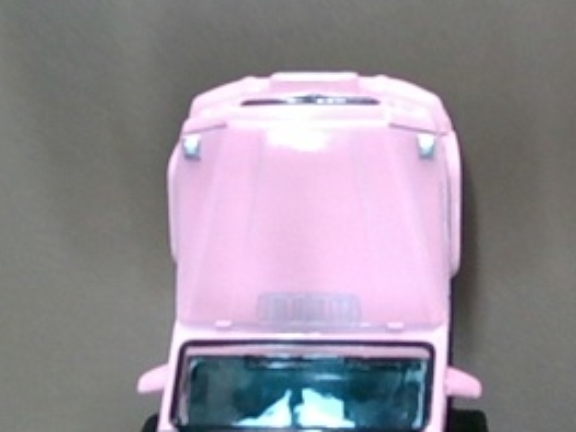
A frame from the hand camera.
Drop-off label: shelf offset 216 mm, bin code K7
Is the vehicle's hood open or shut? Shut
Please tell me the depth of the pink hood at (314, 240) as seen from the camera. roughly 141 mm
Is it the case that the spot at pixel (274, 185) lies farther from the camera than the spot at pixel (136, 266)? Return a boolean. false
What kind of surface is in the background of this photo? It is a plain, grey-brown surface.
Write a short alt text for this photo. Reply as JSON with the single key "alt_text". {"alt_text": "Top-down view of the front of a pink toy car with a dark windshield on a plain grey-brown surface"}
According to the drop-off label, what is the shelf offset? 216 mm
